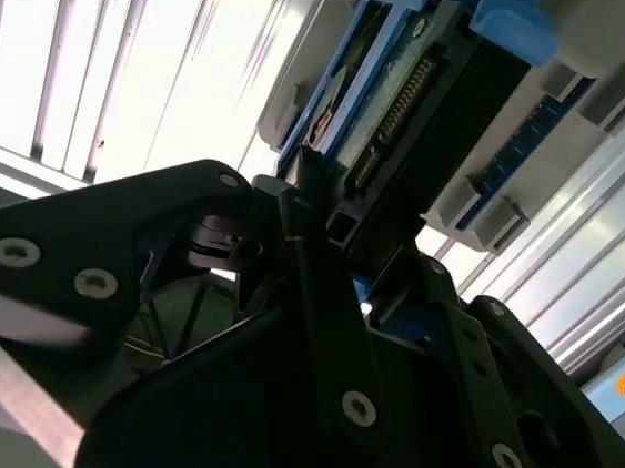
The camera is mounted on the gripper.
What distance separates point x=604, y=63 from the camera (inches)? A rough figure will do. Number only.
6
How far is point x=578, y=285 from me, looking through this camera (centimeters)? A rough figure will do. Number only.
38
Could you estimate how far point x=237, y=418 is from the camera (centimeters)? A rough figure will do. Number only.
6
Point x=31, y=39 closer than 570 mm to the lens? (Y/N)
Y.
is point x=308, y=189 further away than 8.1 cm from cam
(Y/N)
Y.
